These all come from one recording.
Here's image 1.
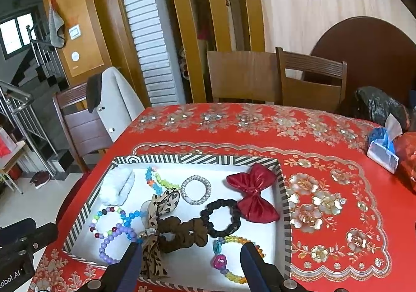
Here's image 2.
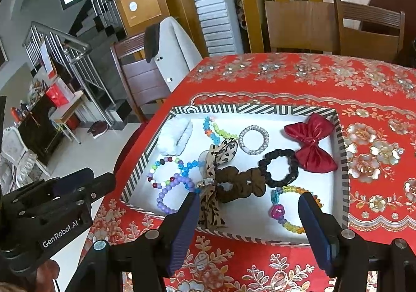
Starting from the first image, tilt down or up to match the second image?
down
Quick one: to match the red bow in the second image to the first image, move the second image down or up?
down
